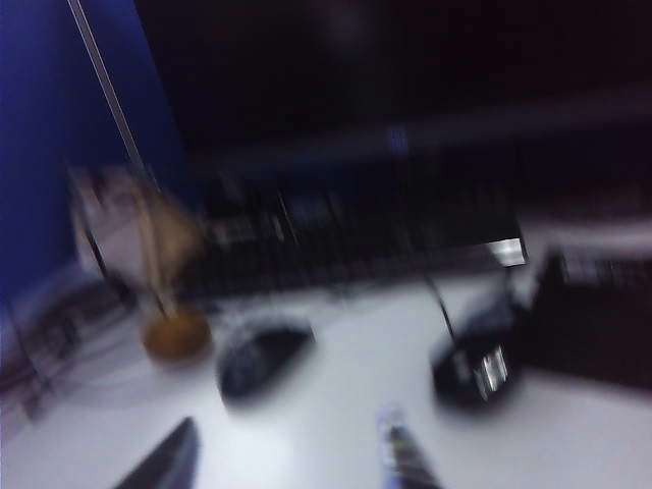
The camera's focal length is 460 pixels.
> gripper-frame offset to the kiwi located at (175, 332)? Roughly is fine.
Move the gripper 0.16 meters to the left, 0.25 meters down and 0.29 meters forward.
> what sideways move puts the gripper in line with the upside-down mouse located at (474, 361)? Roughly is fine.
Around 0.11 meters to the right.
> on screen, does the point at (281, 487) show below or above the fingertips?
The point at (281, 487) appears below the fingertips in the photo.
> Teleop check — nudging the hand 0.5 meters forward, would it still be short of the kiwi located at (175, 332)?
No.
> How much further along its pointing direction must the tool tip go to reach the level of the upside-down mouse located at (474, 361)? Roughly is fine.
0.19 meters from the fingertips.
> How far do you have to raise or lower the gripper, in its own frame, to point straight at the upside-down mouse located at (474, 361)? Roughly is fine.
It's 0.17 meters down in the gripper's frame.
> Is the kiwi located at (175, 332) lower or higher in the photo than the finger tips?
In the photo, the kiwi located at (175, 332) appears higher than the finger tips.
